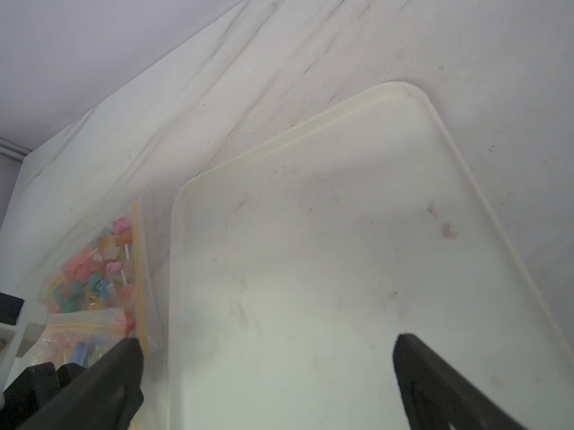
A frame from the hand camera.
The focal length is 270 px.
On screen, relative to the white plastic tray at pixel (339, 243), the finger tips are lower.
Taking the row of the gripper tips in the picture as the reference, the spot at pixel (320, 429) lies below it.
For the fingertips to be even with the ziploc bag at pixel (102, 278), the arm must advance 19.0 centimeters.
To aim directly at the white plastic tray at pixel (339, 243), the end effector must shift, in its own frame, down.
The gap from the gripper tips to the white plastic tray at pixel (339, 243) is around 13.5 centimeters.
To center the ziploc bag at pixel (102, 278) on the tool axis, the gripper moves 20.1 centimeters left and 14.4 centimeters down.
